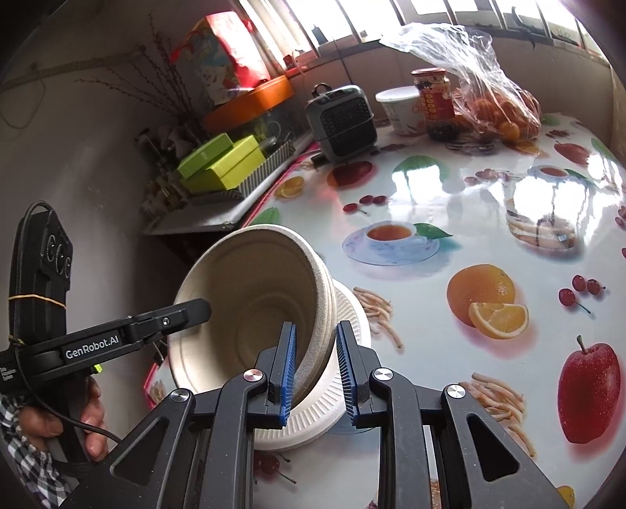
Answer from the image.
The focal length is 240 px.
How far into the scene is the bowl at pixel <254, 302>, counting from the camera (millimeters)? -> 189 mm
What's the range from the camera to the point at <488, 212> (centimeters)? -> 21.4 cm
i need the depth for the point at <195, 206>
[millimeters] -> 716 mm
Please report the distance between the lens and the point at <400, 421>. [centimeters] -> 5.5 cm
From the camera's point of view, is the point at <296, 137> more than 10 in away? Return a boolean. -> true
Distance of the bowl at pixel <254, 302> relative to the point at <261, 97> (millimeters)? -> 606 mm
